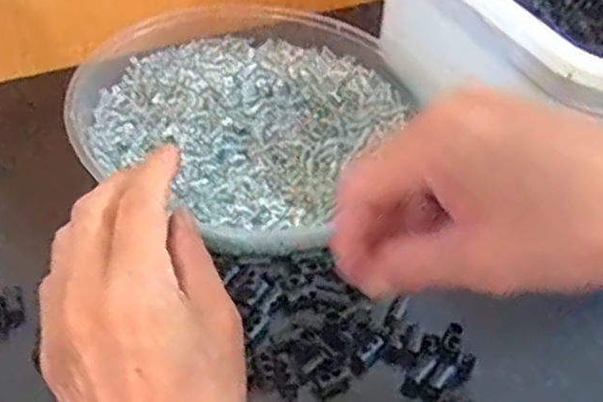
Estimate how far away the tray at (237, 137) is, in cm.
50.0
